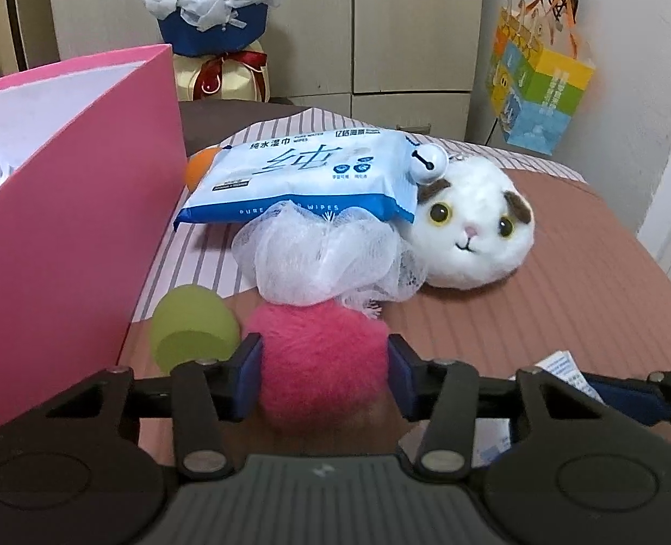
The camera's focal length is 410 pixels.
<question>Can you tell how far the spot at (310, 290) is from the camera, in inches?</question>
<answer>It's roughly 6.1 inches from the lens.</answer>
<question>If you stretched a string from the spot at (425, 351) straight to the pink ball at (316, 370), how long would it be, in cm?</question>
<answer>~7.3 centimetres</answer>
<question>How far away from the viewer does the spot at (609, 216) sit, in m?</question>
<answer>The depth is 0.298 metres.</answer>
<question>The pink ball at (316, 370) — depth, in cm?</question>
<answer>Estimated at 13.6 centimetres.</answer>
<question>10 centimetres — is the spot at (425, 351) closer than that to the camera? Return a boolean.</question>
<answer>false</answer>
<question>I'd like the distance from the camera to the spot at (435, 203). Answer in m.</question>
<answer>Its depth is about 0.182 metres.</answer>
